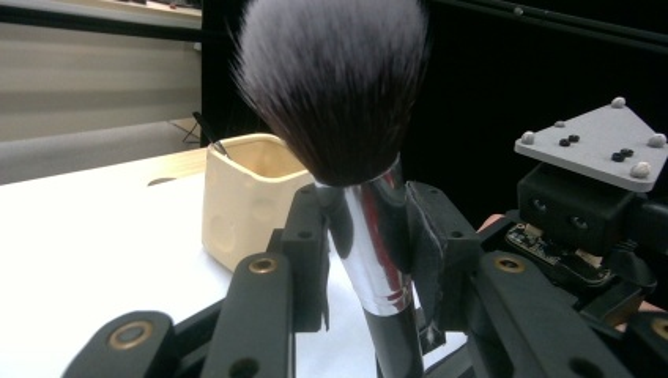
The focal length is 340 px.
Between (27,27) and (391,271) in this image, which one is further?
(27,27)

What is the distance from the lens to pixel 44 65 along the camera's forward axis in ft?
3.80

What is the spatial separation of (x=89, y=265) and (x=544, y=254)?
33.2 cm

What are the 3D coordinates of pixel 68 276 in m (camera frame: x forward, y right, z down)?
(0.270, -0.212, 0.069)

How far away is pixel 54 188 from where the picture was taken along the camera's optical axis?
386 millimetres

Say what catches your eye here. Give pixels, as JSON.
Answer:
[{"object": "brush", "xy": [339, 101]}]

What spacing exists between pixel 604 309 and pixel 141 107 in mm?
1692

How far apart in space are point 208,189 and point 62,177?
0.834 ft

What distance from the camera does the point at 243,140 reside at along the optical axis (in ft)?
1.05

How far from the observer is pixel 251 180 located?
0.26 metres

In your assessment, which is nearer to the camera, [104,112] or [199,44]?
[104,112]

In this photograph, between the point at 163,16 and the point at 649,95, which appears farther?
the point at 163,16

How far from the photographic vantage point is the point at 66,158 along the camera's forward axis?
4.589 feet

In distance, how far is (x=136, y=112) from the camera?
4.828ft

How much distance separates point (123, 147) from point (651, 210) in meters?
1.83

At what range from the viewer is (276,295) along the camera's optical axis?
61 mm

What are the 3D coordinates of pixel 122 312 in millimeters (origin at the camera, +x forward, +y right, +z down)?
(254, -159, 92)

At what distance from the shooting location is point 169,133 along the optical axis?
1.85m
